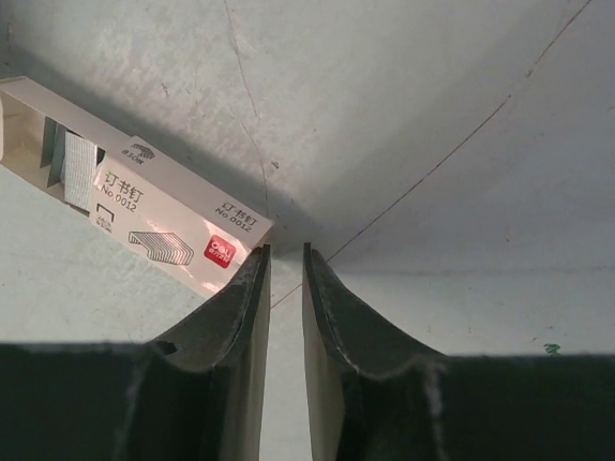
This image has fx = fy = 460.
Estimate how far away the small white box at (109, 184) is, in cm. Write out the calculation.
Physical span ≈ 3.0 cm
Edges: (89, 217), (139, 137)
Apparent span = sqrt((139 - 89)^2 + (217 - 137)^2) = 94 px
Distance = focal length * physical span / apparent span = 460 * 3.0 / 94 = 14.7 cm
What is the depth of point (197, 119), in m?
0.14
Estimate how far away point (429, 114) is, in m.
0.12
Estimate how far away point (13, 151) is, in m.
0.16
